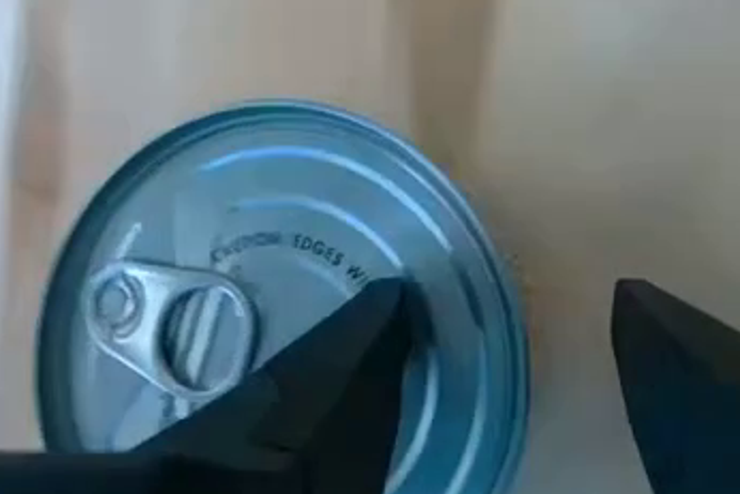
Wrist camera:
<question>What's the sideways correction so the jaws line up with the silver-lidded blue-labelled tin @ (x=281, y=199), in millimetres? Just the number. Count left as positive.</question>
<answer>+37</answer>
